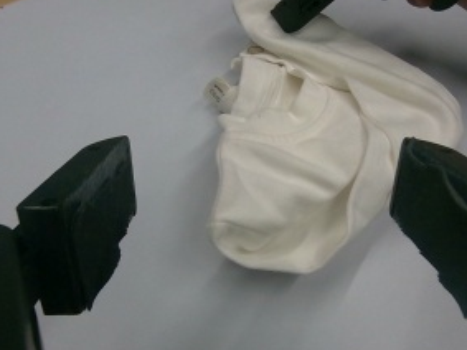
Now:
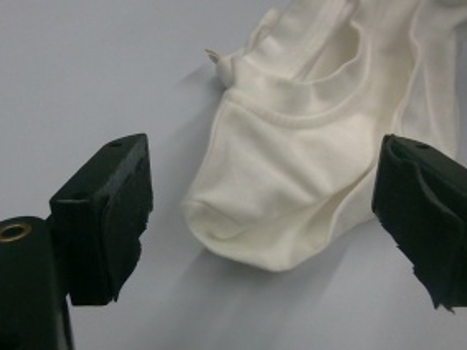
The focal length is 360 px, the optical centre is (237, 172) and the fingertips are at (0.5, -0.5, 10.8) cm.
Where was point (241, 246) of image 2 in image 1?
[270, 254]
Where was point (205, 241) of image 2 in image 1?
[234, 256]
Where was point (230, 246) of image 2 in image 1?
[259, 257]
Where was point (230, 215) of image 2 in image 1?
[253, 228]
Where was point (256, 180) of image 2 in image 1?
[269, 190]
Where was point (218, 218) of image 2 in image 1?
[243, 233]
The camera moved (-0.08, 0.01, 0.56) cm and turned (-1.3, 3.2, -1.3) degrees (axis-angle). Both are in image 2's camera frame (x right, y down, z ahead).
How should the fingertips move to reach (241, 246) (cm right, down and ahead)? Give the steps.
Same point in image 1: (270, 254)
Lens distortion: small
Without the rotation = (270, 254) rotated by (1.3, -3.2, 1.3) degrees = (248, 246)
Shift in x = 248 - 241 = 7 px, too small to triangulate
Estimated depth ≈ 16.3 cm
Right of the camera = (x - centre x) · depth / focal length = (241 - 237) · 16.3 / 360 = 0.2 cm
Down from the camera = (y - centre y) · depth / focal length = (246 - 172) · 16.3 / 360 = 3.4 cm
Offset = (right, down, depth) - fingertips = (0.2, 3.4, 16.3) - (0.5, -0.5, 10.8) = (-0.3, 3.9, 5.5) cm
Between the fingers? no
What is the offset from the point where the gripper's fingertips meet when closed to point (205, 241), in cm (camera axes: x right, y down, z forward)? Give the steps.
Same point in image 1: (234, 256)
Lens distortion: small
Without the rotation = (234, 256) rotated by (1.3, -3.2, 1.3) degrees = (212, 247)
Shift in x = 212 - 205 = 7 px, too small to triangulate
Estimated depth ≈ 16.1 cm
Right of the camera = (x - centre x) · depth / focal length = (205 - 237) · 16.1 / 360 = -1.4 cm
Down from the camera = (y - centre y) · depth / focal length = (241 - 172) · 16.1 / 360 = 3.1 cm
Offset = (right, down, depth) - fingertips = (-1.4, 3.1, 16.1) - (0.5, -0.5, 10.8) = (-1.9, 3.6, 5.3) cm
Between the fingers? no
